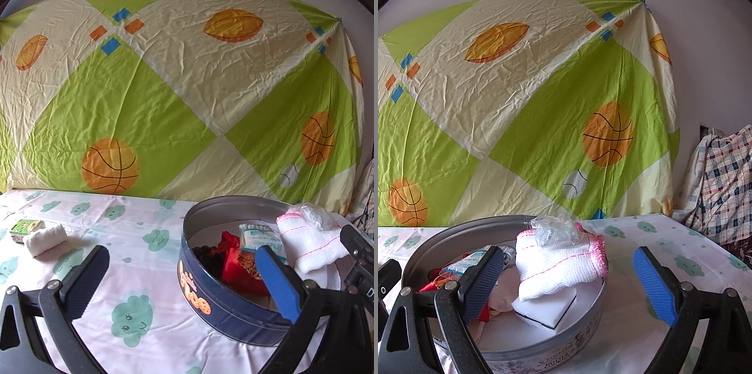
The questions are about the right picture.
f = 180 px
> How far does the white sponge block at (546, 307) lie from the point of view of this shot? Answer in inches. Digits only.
6.0
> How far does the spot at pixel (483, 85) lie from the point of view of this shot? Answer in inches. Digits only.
12.6
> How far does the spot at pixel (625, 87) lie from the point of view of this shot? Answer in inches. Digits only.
15.4
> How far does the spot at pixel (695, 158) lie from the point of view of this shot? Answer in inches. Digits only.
18.2
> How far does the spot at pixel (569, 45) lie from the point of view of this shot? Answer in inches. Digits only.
13.3
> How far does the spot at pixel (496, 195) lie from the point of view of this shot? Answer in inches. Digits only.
16.3
